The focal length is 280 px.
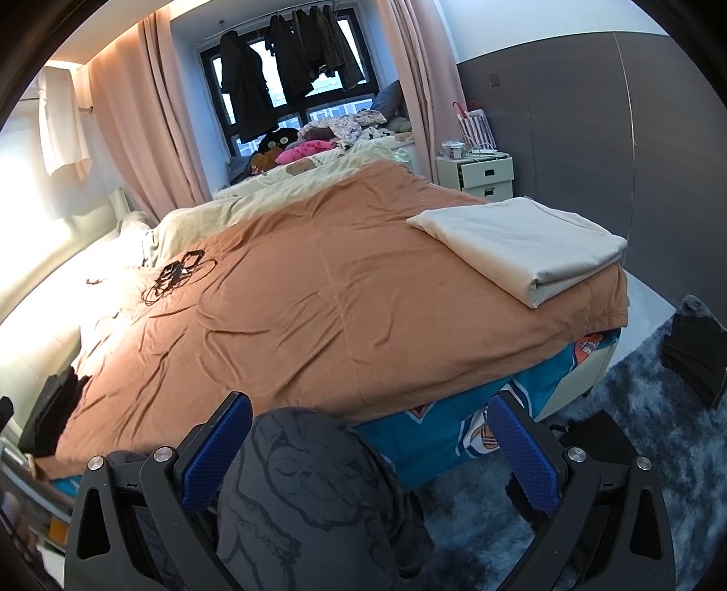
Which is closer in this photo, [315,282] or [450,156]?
[315,282]

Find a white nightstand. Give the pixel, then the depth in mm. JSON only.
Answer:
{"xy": [475, 176], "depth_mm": 1500}

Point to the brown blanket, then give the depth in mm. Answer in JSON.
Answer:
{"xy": [342, 295], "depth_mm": 535}

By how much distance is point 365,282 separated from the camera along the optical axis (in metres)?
0.548

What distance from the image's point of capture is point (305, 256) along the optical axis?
2.430 feet

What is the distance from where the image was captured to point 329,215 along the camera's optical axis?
3.187 ft

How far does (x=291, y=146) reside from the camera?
6.238ft

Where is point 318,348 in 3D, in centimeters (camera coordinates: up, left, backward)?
(-8.2, 7.1, -43.4)

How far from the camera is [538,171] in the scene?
1347 mm

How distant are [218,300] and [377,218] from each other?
0.506m

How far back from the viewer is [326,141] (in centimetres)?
179.9

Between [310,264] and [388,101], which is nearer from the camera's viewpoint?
[310,264]

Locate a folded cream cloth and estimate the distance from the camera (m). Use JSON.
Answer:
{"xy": [525, 244], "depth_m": 0.444}

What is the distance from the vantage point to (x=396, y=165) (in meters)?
1.038

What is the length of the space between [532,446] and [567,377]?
529 millimetres

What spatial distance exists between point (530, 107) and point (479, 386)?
5.350 ft

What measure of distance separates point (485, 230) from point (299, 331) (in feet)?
1.338

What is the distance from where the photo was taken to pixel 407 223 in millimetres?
737

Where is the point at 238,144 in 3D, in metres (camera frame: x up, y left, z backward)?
(1.475, 1.203, -2.279)

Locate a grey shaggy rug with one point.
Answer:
(674, 448)

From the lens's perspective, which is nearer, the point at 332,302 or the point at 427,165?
the point at 332,302
